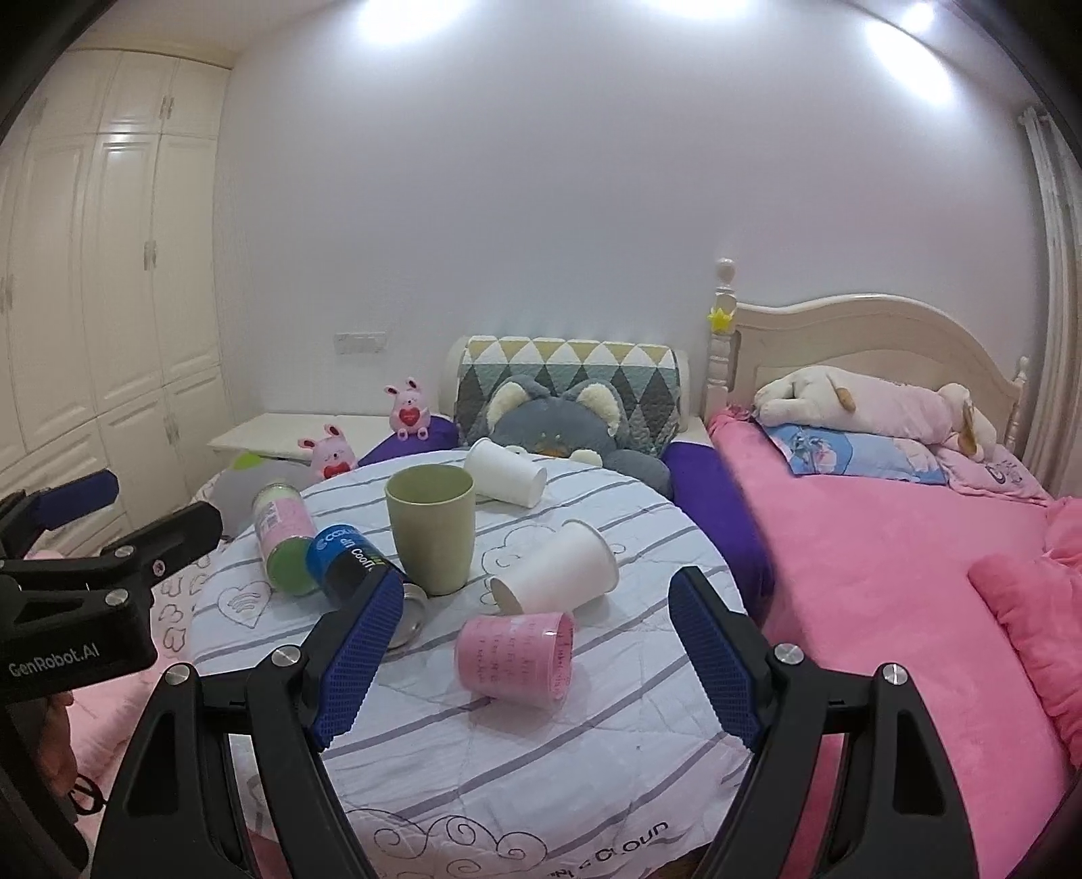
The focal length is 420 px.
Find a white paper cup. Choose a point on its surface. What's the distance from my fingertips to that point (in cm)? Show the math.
Where the fingertips would meet: pixel (537, 577), depth ≈ 12.9 cm
White paper cup: pixel (573, 568), depth ≈ 31.7 cm
Ahead = object depth - fingertip depth = 31.7 - 12.9 = 18.8 cm
Right of the fingertips ≈ 2.9 cm
Down from the fingertips ≈ 4.6 cm
Total distance = √(ahead² + right² + down²) = √(18.8² + 2.9² + 4.6²) = 19.6 cm
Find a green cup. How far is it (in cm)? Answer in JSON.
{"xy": [433, 520], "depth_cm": 32.0}
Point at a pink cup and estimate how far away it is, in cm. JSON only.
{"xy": [505, 657], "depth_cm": 23.6}
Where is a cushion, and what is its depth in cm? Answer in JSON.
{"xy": [813, 449], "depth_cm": 90.8}
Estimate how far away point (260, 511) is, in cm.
36.6
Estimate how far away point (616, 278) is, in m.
1.199
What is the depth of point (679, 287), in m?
1.171
